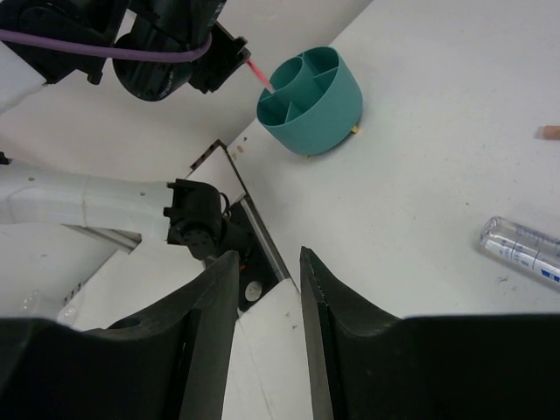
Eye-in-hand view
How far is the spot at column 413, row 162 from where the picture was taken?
42.8 centimetres

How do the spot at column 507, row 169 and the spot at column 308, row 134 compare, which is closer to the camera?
the spot at column 507, row 169

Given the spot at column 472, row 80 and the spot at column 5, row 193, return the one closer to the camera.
the spot at column 5, row 193

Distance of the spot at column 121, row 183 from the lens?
42.9 centimetres

